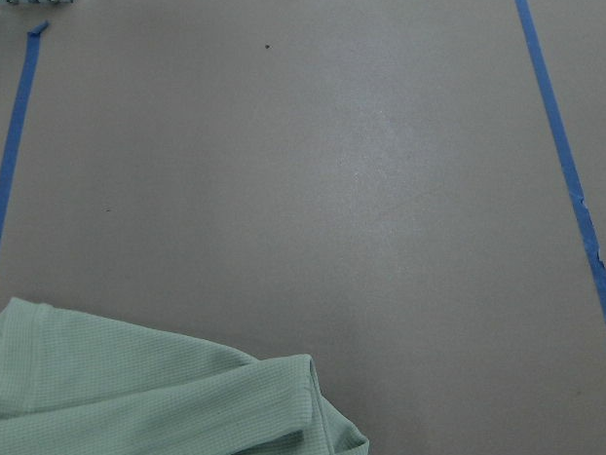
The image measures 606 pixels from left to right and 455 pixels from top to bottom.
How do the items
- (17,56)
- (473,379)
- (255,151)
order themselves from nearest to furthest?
(473,379), (255,151), (17,56)

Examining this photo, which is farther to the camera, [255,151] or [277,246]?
[255,151]

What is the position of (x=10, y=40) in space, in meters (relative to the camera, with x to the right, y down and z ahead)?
(-0.235, -0.150, 0.360)

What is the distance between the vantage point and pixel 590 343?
0.28m

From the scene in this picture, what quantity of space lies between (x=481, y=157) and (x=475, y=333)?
12.8cm

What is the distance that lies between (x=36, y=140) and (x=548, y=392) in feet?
1.25

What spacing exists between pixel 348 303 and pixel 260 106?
0.529 ft

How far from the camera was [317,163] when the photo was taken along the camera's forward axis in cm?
32.2

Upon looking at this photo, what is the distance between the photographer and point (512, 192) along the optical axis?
1.037ft

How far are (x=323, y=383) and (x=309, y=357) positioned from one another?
0.02 metres

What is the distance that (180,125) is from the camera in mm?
333

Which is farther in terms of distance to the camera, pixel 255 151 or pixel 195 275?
pixel 255 151

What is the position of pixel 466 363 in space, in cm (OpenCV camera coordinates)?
(9.9, 8.3, 27.4)

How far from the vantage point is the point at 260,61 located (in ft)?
1.17

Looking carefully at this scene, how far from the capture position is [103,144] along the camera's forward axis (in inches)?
12.83

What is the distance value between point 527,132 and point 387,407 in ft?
0.73

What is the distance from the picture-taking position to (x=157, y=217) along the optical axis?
1.002 feet

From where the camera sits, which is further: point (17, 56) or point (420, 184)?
point (17, 56)

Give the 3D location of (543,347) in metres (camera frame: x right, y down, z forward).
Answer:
(0.149, 0.074, 0.278)

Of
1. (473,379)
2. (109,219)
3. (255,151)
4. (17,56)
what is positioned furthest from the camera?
(17,56)

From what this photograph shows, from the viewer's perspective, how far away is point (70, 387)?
0.868ft

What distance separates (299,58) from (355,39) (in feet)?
0.16

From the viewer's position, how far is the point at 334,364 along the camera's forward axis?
273 mm
